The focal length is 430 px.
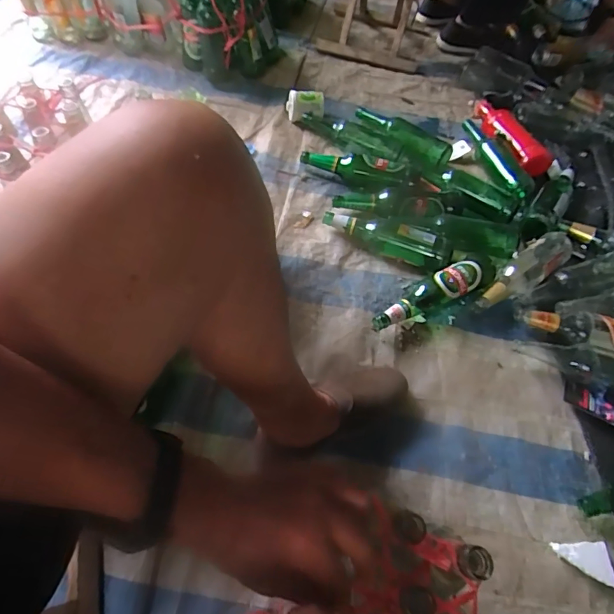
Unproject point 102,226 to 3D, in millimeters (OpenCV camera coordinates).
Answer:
(-124, -49, 263)

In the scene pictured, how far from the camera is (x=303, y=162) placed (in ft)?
3.334

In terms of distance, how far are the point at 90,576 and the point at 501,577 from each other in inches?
21.54

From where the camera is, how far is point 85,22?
126.2cm

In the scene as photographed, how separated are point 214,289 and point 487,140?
978 millimetres

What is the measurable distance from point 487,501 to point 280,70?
4.076 ft

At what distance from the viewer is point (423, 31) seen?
1.418m

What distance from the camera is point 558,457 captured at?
2.303 ft

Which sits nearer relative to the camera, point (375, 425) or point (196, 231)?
point (196, 231)

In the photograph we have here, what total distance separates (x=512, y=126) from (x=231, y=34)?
0.745 metres

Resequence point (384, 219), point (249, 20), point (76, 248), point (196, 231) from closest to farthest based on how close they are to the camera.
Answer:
point (76, 248)
point (196, 231)
point (384, 219)
point (249, 20)

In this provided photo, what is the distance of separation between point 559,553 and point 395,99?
1.131 m

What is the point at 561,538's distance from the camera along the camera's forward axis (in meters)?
0.641

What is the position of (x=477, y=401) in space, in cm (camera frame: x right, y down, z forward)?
(29.0, 16.1, 73.7)

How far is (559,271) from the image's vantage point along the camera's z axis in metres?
0.849

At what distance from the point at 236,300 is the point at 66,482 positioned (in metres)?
0.176

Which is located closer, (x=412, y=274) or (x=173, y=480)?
(x=173, y=480)

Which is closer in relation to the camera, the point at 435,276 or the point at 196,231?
the point at 196,231

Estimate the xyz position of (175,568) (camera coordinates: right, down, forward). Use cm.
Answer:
(-17.2, 34.0, 56.5)

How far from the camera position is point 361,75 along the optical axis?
4.203 ft

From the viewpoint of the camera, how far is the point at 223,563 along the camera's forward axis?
315mm

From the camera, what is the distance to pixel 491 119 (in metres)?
1.114

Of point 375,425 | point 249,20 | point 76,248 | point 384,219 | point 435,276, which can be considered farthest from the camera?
point 249,20
